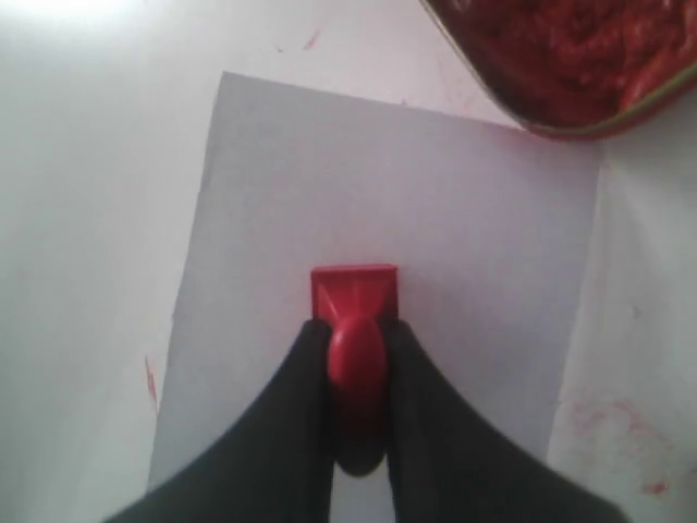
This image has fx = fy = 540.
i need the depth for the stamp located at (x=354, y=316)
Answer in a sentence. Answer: The stamp located at (x=354, y=316) appears at a camera distance of 4.1 inches.
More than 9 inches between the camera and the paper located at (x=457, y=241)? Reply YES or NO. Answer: NO
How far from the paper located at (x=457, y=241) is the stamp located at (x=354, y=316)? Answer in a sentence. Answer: The 3D distance between the stamp located at (x=354, y=316) and the paper located at (x=457, y=241) comes to 2.8 inches.
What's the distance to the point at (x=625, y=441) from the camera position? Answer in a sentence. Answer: Seen from the camera, the point at (x=625, y=441) lies at a depth of 5.7 inches.
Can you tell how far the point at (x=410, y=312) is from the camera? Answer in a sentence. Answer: From the lens, the point at (x=410, y=312) is about 6.7 inches away.
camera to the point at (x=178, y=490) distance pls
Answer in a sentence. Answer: Seen from the camera, the point at (x=178, y=490) lies at a depth of 2.5 inches.
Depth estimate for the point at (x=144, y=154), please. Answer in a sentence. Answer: The depth at the point at (x=144, y=154) is 9.5 inches.
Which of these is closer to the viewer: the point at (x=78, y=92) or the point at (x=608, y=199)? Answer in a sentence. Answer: Between the point at (x=608, y=199) and the point at (x=78, y=92), the nearer to the camera turns out to be the point at (x=608, y=199).
